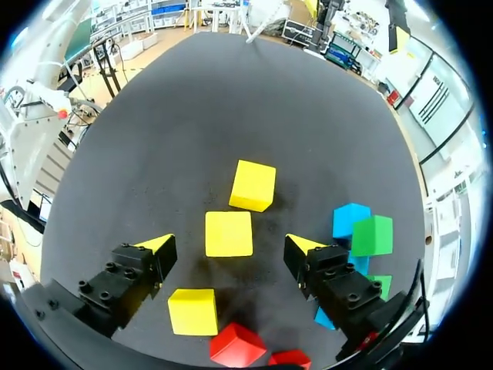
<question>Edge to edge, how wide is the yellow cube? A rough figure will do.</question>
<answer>A gripper closing on the yellow cube needs an opening of about 30 millimeters.</answer>
